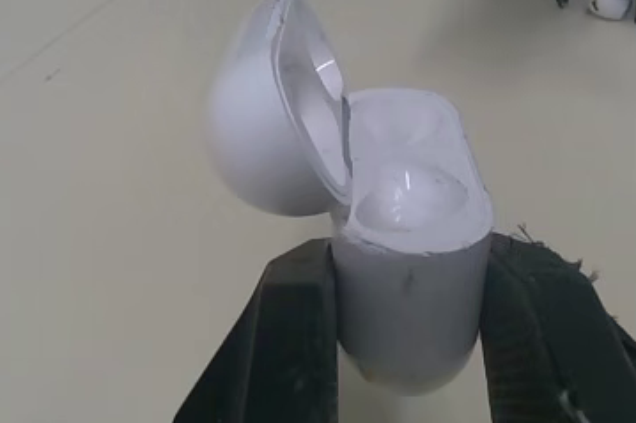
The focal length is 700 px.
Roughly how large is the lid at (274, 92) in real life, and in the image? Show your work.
Actual size ≈ 3.0 cm
Opposite edges: (268, 0), (283, 215)
Size in pixels = √((283 - 268)² + (215 - 0)²) = 216 px
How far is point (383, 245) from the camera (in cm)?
8.1
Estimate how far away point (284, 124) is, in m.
0.081
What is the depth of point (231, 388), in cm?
6.8
